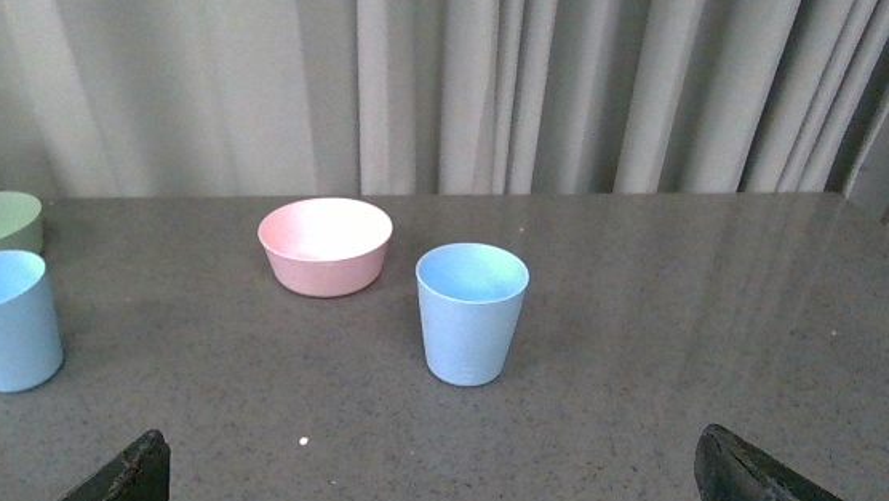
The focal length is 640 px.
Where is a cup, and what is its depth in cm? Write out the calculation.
Location: (470, 285)
Endpoints: (472, 244), (472, 384)
Apparent span = 384 - 244 = 140 px
Real span ≈ 10.3 cm
Depth = focal length * real span / apparent span = 640 * 10.3 / 140 = 47.1 cm
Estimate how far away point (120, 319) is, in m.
0.537
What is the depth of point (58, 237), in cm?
66.6
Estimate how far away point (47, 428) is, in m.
0.430
